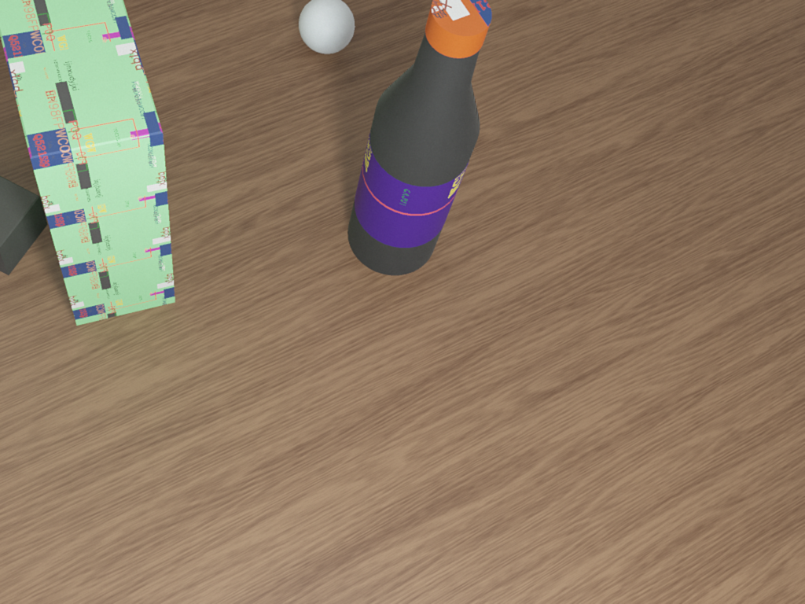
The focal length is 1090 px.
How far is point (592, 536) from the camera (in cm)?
67.1
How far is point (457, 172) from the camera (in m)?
0.62
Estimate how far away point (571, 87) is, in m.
0.81
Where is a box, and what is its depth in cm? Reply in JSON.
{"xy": [93, 151], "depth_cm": 51.4}
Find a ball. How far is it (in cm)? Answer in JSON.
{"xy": [326, 25], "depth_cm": 75.9}
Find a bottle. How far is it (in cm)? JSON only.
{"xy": [420, 144], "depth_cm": 59.2}
